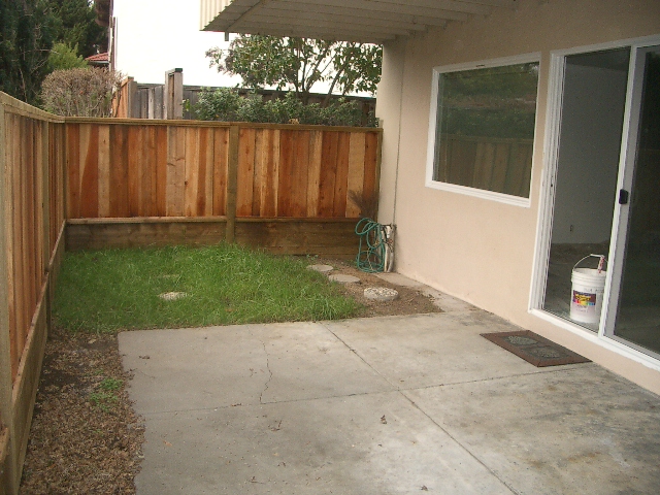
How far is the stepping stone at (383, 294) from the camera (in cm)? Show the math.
Endpoints: (363, 293), (398, 295)
Actual size ≈ 33.4 cm
Size in the image = √((398 - 363)² + (295 - 293)²) = 35 px
Focal length ≈ 670 px
Distance from the camera = focal length · actual size / size in the image = 670 · 33.4 / 35 = 639.4 cm
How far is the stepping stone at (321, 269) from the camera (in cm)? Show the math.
Endpoints: (307, 265), (332, 270)
Actual size ≈ 28.7 cm
Size in the image = √((332 - 307)² + (270 - 265)²) = 25 px
Distance from the camera = focal length · actual size / size in the image = 670 · 28.7 / 25 = 769.2 cm
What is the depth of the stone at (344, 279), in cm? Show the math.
Endpoints: (328, 277), (360, 280)
Actual size ≈ 34.0 cm
Size in the image = √((360 - 328)² + (280 - 277)²) = 32 px
Distance from the camera = focal length · actual size / size in the image = 670 · 34.0 / 32 = 711.9 cm
